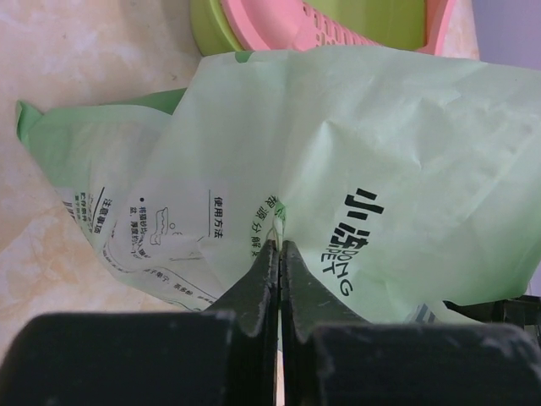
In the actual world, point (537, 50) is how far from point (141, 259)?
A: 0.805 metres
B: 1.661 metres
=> A
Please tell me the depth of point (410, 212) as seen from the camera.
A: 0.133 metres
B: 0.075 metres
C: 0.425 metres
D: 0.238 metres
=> A
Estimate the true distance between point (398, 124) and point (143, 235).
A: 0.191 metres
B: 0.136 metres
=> B
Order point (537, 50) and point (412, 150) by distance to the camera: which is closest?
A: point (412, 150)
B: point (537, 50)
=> A
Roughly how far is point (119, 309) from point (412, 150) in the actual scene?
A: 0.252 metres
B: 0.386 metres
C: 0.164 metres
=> A
